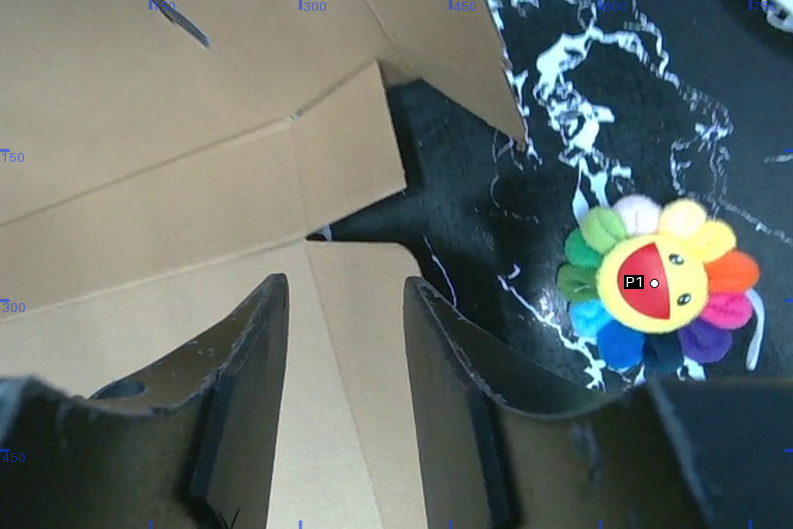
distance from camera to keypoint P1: 21.5 centimeters
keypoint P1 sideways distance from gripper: 12.1 centimeters right
